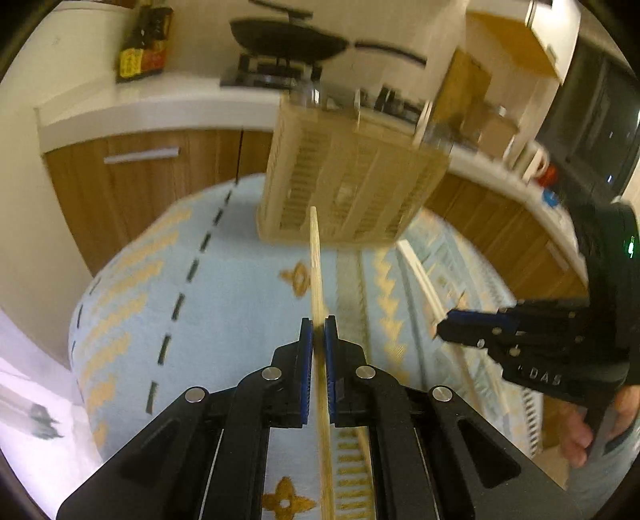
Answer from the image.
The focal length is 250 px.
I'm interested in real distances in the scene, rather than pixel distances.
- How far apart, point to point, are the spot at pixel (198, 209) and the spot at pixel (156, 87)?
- 0.329 m
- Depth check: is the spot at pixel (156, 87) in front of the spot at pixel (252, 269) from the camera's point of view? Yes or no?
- no
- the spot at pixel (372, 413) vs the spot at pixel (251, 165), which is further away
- the spot at pixel (251, 165)
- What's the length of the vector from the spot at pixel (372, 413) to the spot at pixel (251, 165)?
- 0.418 m
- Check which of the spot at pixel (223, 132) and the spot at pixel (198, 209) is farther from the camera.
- the spot at pixel (223, 132)
